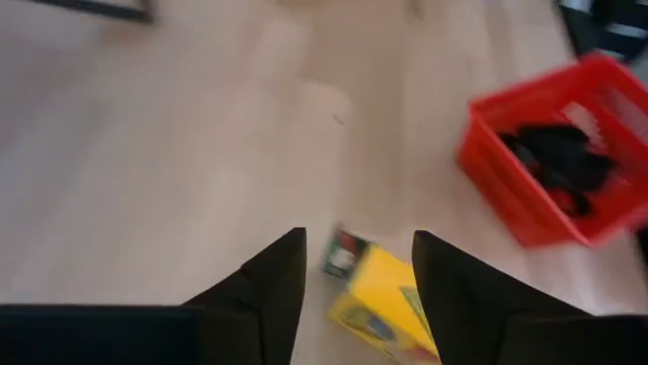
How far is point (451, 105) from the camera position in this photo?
0.306 meters

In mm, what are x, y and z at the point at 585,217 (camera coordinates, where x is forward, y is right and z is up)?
(242, 193, -22)

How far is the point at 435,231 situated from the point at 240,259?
5.54 inches

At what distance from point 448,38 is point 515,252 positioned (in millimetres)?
239

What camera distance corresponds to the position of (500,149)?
219mm

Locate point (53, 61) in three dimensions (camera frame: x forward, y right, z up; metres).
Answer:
(0.274, -0.231, 0.107)

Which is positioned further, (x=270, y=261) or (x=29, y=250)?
(x=29, y=250)

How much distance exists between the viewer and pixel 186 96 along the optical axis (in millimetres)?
273

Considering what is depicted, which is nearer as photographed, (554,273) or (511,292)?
(511,292)

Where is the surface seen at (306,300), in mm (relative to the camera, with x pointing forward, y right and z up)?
(208, -13, -72)

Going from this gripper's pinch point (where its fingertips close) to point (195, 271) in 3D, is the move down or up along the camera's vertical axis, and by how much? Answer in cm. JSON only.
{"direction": "down", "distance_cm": 3.4}

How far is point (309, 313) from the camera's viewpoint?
205 mm

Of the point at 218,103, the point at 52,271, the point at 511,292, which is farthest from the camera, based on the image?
the point at 218,103

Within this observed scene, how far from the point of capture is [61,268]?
199 millimetres

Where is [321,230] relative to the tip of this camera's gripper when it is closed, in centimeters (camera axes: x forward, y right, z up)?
(12.2, -1.4, -1.1)

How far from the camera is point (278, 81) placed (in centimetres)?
29.4

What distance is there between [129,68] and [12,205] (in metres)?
0.137

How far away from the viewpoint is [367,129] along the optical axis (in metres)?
0.280

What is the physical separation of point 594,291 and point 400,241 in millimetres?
147

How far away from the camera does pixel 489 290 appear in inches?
2.61

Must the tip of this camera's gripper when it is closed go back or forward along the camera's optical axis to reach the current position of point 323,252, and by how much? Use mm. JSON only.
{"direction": "forward", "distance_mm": 115}

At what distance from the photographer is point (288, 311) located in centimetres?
7.8

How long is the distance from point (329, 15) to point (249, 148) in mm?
188

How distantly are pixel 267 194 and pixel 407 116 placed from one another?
14.4 cm

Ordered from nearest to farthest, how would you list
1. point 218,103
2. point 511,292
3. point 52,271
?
point 511,292
point 52,271
point 218,103

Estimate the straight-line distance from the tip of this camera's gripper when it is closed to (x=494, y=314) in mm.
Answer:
53

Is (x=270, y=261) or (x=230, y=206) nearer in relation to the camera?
(x=270, y=261)
